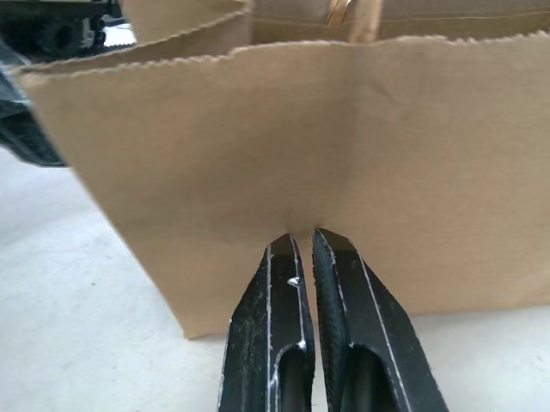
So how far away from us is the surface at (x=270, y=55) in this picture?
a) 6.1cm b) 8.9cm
a

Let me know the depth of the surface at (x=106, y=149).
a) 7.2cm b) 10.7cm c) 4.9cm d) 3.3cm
a

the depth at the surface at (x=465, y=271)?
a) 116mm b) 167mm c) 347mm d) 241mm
a

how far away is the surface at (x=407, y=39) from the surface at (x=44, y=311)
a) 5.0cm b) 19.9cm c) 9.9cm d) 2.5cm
b

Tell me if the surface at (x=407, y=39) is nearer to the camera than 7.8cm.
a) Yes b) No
a

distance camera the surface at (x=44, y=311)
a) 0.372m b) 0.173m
b

